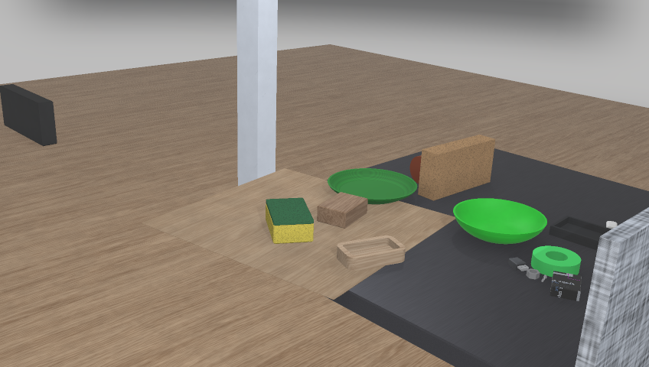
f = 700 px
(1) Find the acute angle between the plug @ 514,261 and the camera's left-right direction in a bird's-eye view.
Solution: 69 deg
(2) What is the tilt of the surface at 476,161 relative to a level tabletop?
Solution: 90 deg
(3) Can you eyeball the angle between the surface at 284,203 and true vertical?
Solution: 90 deg
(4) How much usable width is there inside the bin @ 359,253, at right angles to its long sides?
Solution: 39 mm
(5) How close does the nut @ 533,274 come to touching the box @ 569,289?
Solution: 18 mm
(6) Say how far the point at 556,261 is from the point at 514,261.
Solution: 59 mm
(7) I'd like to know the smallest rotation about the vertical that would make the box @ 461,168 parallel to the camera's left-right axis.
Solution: 41 deg
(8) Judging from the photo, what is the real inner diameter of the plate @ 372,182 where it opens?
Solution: 159 mm
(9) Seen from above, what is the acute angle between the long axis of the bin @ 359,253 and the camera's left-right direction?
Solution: 24 deg
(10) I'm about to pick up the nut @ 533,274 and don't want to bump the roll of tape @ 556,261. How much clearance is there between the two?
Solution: 10 mm
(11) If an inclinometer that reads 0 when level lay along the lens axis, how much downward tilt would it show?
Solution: 20 deg
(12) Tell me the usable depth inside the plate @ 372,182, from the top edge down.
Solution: 16 mm
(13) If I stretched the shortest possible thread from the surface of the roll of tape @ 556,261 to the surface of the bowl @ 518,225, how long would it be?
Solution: 23 mm
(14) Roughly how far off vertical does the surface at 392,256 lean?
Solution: 1 deg
